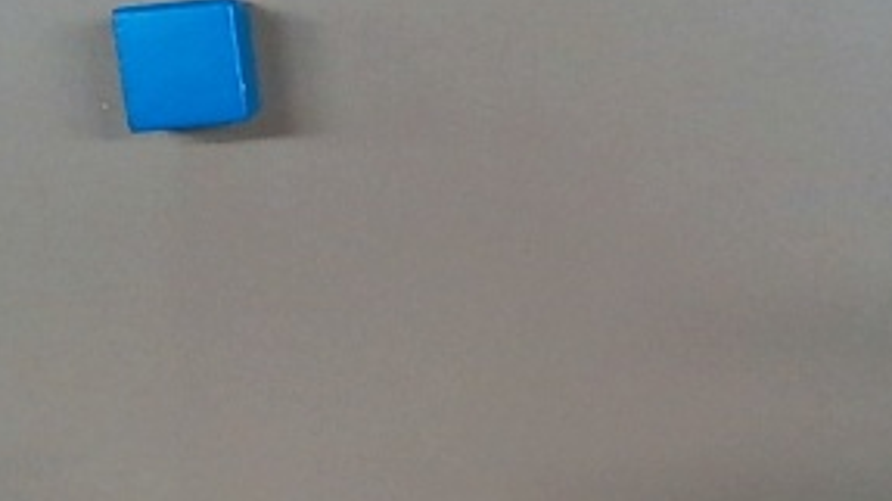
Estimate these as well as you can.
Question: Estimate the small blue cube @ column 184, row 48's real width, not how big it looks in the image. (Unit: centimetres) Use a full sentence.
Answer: Width-wise, the small blue cube @ column 184, row 48 comes in at 5.3 cm.

